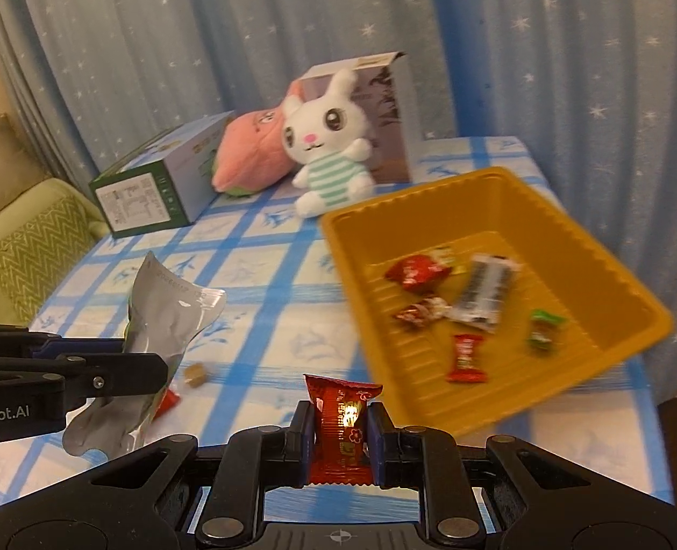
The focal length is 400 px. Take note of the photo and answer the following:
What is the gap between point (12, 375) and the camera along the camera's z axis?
0.093 meters

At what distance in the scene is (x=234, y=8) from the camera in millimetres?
705

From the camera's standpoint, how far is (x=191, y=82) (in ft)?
2.864

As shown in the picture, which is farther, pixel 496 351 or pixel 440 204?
pixel 440 204

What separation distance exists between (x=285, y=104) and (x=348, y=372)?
407 mm

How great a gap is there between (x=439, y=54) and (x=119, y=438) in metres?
0.725

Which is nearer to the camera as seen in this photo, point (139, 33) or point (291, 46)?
point (291, 46)

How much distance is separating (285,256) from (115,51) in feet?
3.237

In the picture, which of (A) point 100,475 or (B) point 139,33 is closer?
(A) point 100,475

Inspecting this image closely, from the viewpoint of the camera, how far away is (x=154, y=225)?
66.1cm

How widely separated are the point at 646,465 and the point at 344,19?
29.85 inches

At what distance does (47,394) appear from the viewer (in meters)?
0.098

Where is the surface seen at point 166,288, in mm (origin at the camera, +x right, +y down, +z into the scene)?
(-83, 5, 183)

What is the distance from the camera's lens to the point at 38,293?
107.9cm

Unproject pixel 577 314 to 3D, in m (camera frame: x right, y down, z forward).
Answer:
(0.209, 0.030, 0.308)

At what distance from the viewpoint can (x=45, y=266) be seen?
1.103 meters

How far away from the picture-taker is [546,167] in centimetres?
66.8
